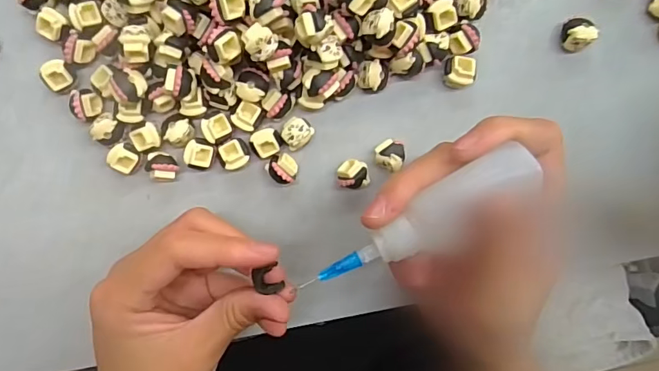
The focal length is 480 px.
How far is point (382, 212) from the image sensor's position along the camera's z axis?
0.186 m

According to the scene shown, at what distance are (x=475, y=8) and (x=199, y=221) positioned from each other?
0.171 metres

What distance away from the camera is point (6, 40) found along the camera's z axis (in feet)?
0.765

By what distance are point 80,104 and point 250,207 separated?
102 mm

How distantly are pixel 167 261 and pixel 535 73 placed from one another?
0.711 feet

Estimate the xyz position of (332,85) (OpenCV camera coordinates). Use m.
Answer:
(0.001, -0.048, 0.230)

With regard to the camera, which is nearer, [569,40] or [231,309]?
[231,309]

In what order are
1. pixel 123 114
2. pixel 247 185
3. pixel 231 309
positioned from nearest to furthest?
pixel 231 309 → pixel 123 114 → pixel 247 185

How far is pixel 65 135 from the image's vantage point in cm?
24.3

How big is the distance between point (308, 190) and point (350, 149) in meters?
0.032

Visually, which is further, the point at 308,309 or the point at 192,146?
the point at 308,309

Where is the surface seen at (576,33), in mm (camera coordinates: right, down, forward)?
(125, -77, 251)

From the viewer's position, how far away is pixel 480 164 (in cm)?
18.9

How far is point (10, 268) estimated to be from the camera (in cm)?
25.4

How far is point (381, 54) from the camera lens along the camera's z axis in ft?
0.799

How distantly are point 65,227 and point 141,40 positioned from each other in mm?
113

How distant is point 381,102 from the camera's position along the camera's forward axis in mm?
260

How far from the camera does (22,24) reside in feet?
0.763

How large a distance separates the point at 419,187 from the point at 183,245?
0.318 ft

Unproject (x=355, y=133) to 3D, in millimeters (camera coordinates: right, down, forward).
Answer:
(14, -29, 261)

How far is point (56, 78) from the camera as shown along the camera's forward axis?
0.754 ft

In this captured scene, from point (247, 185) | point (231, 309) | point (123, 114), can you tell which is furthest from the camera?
point (247, 185)

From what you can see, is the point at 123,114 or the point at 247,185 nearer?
the point at 123,114
